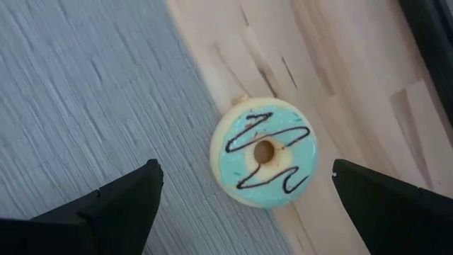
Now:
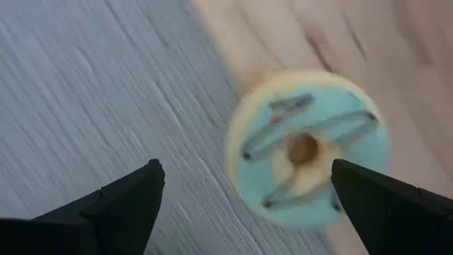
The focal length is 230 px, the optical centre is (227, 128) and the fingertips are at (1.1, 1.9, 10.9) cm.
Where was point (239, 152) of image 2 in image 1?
[223, 148]
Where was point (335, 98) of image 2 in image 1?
[285, 115]
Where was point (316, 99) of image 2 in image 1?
[274, 115]
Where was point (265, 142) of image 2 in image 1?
[241, 142]
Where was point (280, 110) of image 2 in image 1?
[252, 122]
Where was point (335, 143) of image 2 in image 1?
[286, 146]
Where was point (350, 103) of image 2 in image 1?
[295, 120]
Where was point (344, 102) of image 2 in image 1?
[291, 118]
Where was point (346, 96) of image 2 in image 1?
[292, 114]
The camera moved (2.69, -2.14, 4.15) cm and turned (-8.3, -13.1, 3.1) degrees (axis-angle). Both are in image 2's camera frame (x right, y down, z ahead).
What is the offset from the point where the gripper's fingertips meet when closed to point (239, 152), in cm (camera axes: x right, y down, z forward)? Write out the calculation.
In image 1: (223, 148)
Lens distortion: small
Without the rotation = (223, 148) rotated by (8.3, 13.1, -3.1) degrees = (277, 113)
Disparity in y = 113 - 152 = -39 px
Pixels from centre = 113 - 128 = -15 px
Depth = (focal length × move down - pixels from centre × move ahead) / disparity = (230 × (-2.14) - (-15) × 4.15) / (-39) = (-492.2 - (-62.25)) / (-39) = -429.95 / (-39) = 11.0 cm
Right of the camera = (x - centre x) × depth / focal length = (239 - 227) × 11.0 / 230 = 0.6 cm
Down from the camera = (y - centre y) × depth / focal length = (152 - 128) × 11.0 / 230 = 1.1 cm
Offset = (right, down, depth) - fingertips = (0.6, 1.1, 11.0) - (1.1, 1.9, 10.9) = (-0.5, -0.8, 0.1) cm
Between the fingers? yes
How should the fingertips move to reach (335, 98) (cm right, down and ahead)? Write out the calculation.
In image 1: (285, 115)
Lens distortion: small
Without the rotation = (285, 115) rotated by (8.3, 13.1, -3.1) degrees = (346, 73)
Disparity in y = 73 - 98 = -25 px
Pixels from centre = 73 - 128 = -55 px
Depth = (focal length × move down - pixels from centre × move ahead) / disparity = (230 × (-2.14) - (-55) × 4.15) / (-25) = (-492.2 - (-228.25)) / (-25) = -263.95 / (-25) = 10.6 cm
Right of the camera = (x - centre x) × depth / focal length = (335 - 227) × 10.6 / 230 = 5.0 cm
Down from the camera = (y - centre y) × depth / focal length = (98 - 128) × 10.6 / 230 = -1.4 cm
Offset = (right, down, depth) - fingertips = (5.0, -1.4, 10.6) - (1.1, 1.9, 10.9) = (3.9, -3.3, -0.3) cm
Between the fingers? no
